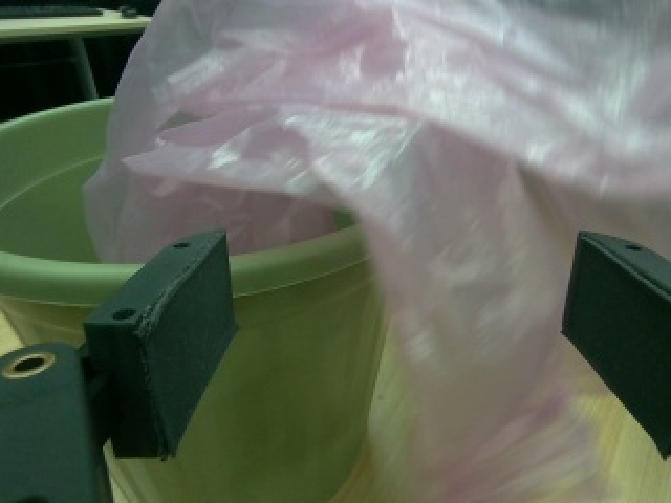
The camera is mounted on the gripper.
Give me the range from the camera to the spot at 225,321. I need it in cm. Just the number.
10.2
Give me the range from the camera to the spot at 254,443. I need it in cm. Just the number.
21.0
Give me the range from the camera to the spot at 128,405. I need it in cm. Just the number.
7.2
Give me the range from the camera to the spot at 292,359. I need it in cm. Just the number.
19.2
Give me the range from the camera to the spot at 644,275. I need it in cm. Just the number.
8.1
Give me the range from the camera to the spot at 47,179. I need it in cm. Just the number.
27.0
